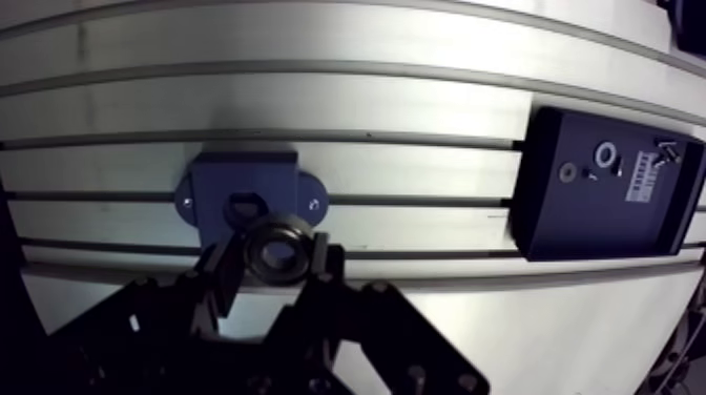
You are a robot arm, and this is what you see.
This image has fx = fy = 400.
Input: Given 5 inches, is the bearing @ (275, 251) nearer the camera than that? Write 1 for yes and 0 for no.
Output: 0
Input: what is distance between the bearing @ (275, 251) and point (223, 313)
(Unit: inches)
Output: 1.7
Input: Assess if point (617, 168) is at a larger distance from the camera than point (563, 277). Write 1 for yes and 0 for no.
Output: 0
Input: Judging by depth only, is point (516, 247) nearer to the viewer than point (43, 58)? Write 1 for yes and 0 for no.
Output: 0
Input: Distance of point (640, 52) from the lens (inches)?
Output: 10.6
